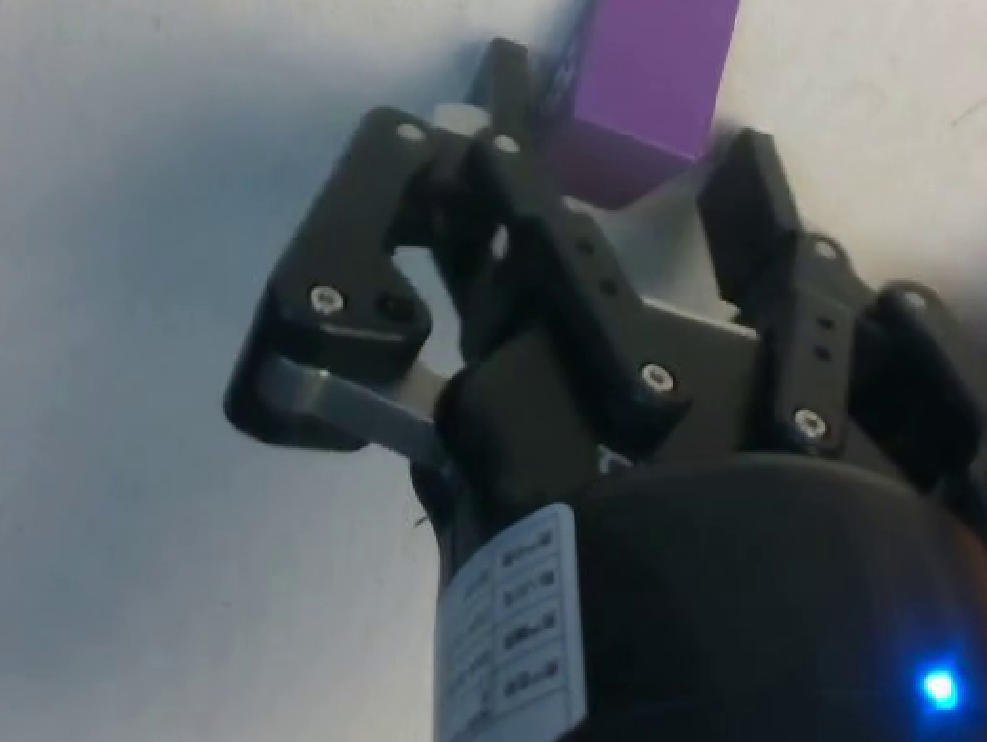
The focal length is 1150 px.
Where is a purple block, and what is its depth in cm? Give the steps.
Location: (627, 109)
Opposite edges: (567, 51), (714, 110)
Size in the image = √((714 - 567)² + (110 - 51)²) = 158 px
Actual size ≈ 3.2 cm
Depth = focal length · actual size / size in the image = 1150 · 3.2 / 158 = 23.3 cm
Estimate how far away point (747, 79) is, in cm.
25.5
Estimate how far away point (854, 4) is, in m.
0.246
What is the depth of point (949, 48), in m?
0.251
